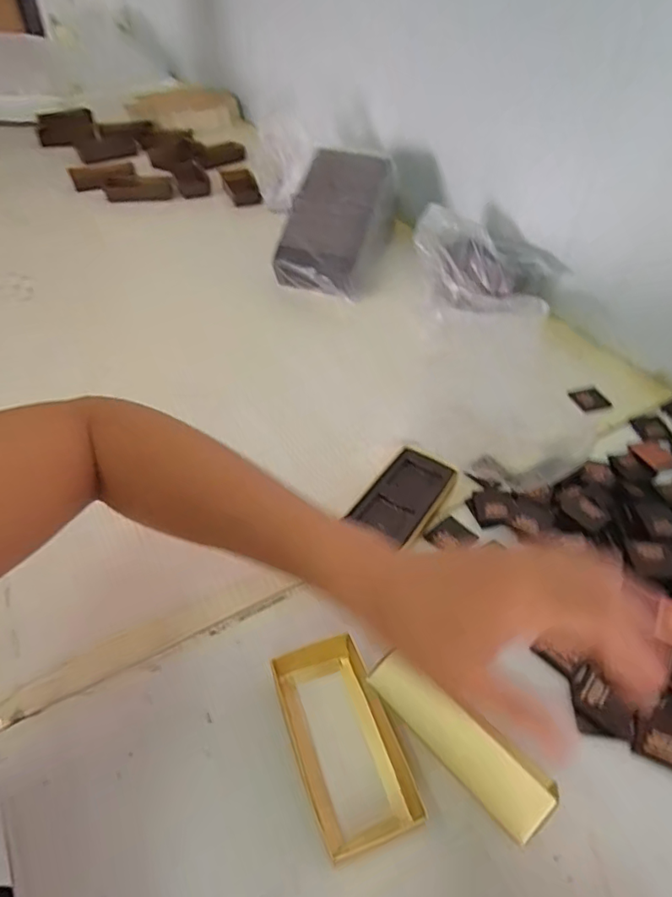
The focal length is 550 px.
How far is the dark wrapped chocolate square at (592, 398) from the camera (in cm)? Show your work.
Edge pixels: (567, 393), (611, 406)
Physical size: about 4.9 cm
Size in pixels = sqrt((611 - 567)^2 + (406 - 393)^2) = 46 px
Depth = focal length * physical size / size in pixels = 550 * 4.9 / 46 = 58.6 cm
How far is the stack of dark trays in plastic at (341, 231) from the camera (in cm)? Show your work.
Edge pixels: (363, 152), (318, 292)
Physical size: about 20.1 cm
Size in pixels = sqrt((363 - 318)^2 + (292 - 152)^2) = 147 px
Depth = focal length * physical size / size in pixels = 550 * 20.1 / 147 = 75.2 cm
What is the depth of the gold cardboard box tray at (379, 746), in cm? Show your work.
Edge pixels: (310, 643), (381, 846)
Physical size: about 13.5 cm
Size in pixels = sqrt((381 - 310)^2 + (846 - 643)^2) = 215 px
Depth = focal length * physical size / size in pixels = 550 * 13.5 / 215 = 34.5 cm
